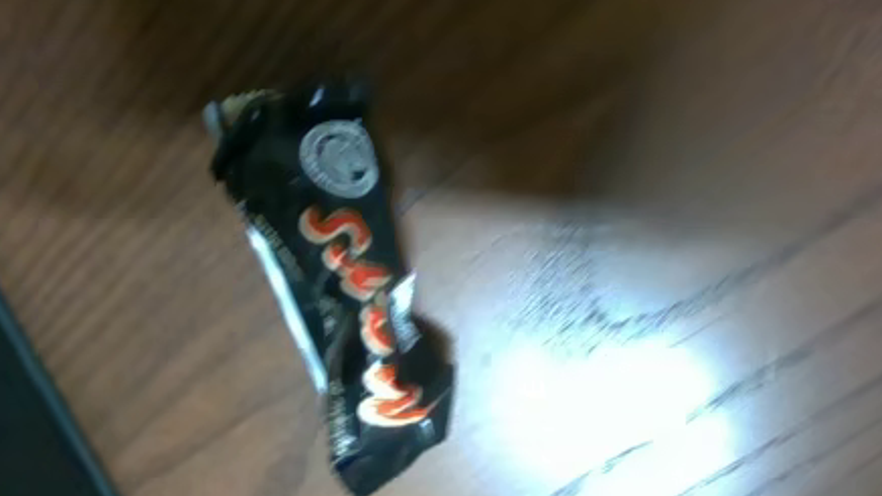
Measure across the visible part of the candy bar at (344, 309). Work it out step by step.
Actual size: about 8.1 cm
Edges: (274, 90), (397, 474)
Size in pixels = sqrt((397 - 274)^2 + (474 - 90)^2) = 403 px
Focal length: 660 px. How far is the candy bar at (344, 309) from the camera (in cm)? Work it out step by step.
Distance from the camera = focal length * actual size / size in pixels = 660 * 8.1 / 403 = 13.3 cm
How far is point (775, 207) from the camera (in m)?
0.135
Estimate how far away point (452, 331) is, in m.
0.152
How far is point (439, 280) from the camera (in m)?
0.147
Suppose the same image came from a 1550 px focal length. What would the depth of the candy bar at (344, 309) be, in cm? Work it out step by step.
Distance from the camera = focal length * actual size / size in pixels = 1550 * 8.1 / 403 = 31.2 cm
